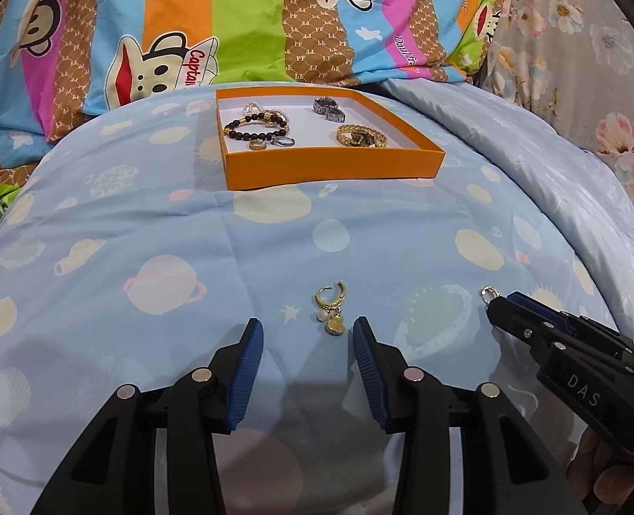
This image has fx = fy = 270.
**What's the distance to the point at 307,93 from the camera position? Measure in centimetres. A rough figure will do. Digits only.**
33

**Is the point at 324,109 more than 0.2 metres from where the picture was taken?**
yes

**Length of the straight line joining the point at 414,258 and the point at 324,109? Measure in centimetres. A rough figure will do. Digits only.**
25

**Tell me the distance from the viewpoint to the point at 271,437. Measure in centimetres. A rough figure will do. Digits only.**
9

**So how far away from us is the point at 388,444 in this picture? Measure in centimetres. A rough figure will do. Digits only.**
10

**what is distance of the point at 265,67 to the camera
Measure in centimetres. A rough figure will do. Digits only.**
39

